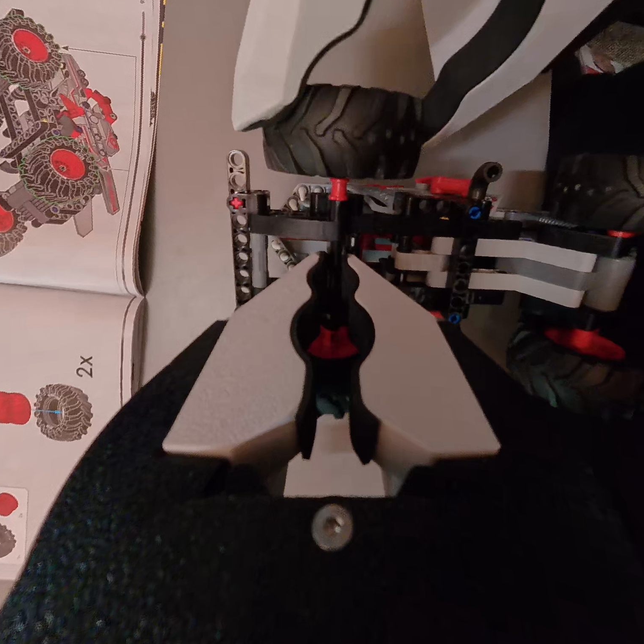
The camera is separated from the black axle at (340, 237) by 5.2 inches.
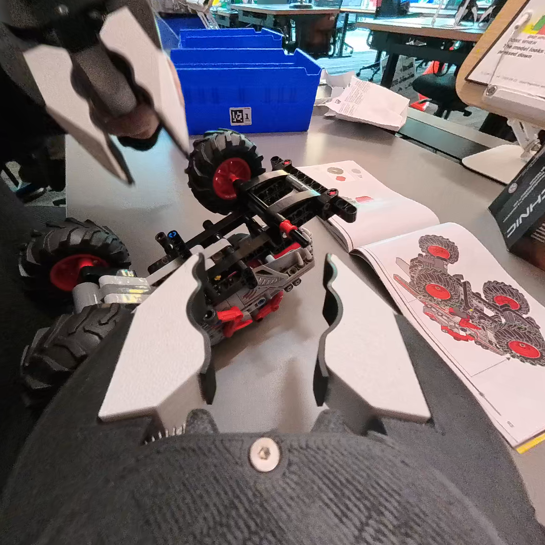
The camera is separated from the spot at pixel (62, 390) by 2.5 inches.
